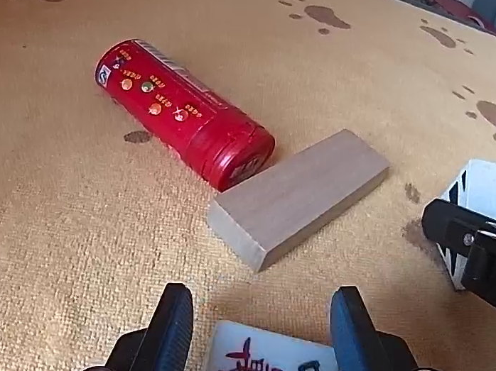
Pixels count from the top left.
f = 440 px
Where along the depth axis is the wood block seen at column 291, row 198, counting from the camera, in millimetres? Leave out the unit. 170
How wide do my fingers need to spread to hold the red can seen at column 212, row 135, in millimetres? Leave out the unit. 29
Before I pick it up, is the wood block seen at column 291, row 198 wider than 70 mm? Nope
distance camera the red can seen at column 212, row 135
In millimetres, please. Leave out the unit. 167
